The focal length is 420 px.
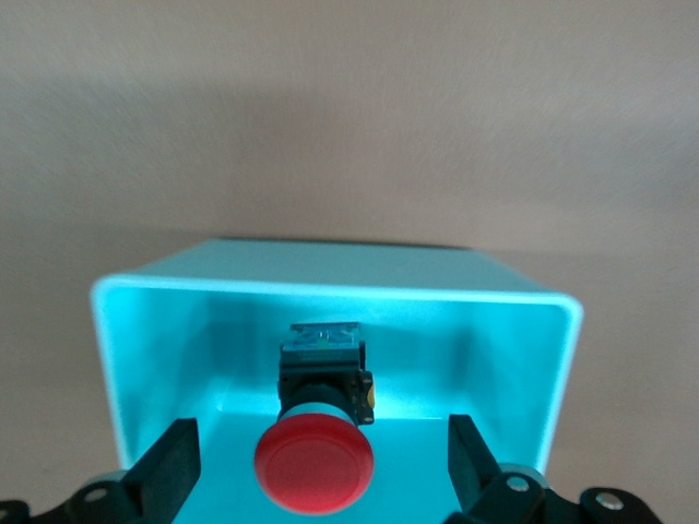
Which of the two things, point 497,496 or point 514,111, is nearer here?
point 497,496

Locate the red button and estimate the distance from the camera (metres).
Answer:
(314, 465), 0.130 metres

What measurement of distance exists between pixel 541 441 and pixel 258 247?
0.128m

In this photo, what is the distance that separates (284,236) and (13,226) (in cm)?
12.2

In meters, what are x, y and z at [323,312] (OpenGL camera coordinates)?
(-0.014, -0.022, -0.203)

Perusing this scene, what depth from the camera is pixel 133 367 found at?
140mm

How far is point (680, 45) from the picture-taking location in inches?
6.57

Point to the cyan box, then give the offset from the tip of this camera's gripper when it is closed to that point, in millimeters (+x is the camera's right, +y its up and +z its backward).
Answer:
(327, 287), offset (3, 56, 42)

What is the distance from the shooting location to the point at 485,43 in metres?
0.166

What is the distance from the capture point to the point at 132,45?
0.544ft

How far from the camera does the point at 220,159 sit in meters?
0.180

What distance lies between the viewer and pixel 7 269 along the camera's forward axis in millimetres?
195

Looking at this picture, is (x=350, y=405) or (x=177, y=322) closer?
(x=350, y=405)

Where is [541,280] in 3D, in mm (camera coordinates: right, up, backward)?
(88, -6, -198)

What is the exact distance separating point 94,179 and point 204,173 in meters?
0.049

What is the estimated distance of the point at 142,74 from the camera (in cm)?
16.9

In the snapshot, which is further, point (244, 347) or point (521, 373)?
point (244, 347)

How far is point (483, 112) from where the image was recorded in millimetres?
175

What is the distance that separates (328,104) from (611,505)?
159 mm
